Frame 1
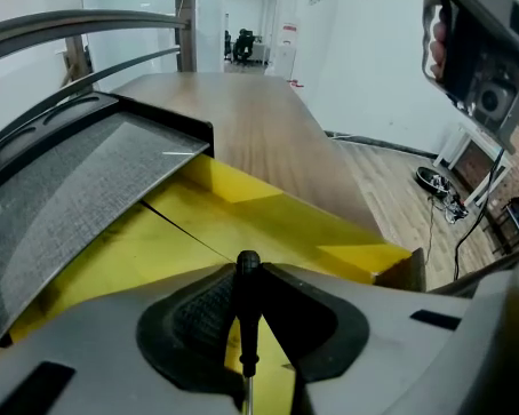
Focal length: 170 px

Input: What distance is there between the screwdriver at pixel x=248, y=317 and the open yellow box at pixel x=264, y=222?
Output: 8.4 centimetres
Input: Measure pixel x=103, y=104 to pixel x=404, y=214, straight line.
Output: 192.3 centimetres
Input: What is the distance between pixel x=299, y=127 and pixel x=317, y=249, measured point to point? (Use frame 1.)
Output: 24.8 centimetres
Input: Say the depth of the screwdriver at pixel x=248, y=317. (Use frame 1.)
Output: 10.8 centimetres
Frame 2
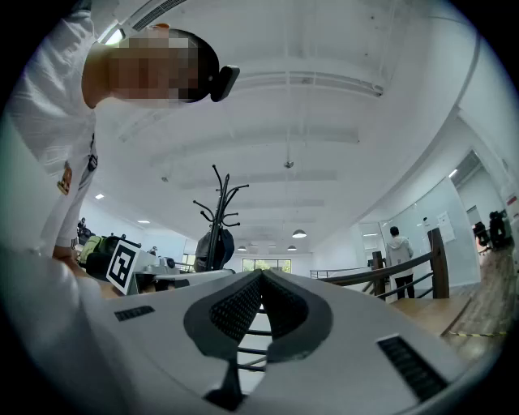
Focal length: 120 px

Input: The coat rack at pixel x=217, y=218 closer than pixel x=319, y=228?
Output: yes
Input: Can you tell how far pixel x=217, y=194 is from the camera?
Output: 446.6 centimetres
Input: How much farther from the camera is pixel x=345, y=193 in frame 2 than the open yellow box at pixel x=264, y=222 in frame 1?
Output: 315.6 centimetres
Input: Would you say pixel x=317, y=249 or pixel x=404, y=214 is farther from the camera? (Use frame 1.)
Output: pixel x=404, y=214
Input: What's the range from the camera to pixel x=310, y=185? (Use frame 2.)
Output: 402.1 centimetres
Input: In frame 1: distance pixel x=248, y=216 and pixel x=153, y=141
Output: 11.2 centimetres
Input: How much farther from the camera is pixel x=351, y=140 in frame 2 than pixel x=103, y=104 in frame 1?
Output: 228.3 centimetres
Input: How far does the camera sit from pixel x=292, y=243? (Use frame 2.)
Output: 658.0 centimetres
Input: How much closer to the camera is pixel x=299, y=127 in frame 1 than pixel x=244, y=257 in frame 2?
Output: 667.3 centimetres
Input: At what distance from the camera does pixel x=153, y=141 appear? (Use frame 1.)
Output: 12.8 centimetres
